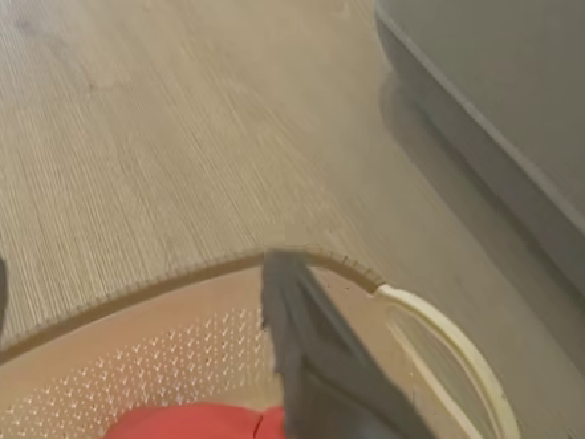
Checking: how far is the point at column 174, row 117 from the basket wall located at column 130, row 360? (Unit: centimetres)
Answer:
35
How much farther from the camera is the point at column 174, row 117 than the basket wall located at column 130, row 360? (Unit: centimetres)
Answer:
28
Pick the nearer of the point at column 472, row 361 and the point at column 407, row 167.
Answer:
point at column 472, row 361
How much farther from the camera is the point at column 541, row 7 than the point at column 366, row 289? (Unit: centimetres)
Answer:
6
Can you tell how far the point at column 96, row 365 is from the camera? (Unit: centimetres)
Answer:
40
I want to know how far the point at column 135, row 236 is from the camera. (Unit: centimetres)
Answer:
59
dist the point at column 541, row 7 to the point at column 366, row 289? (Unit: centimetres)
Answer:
23
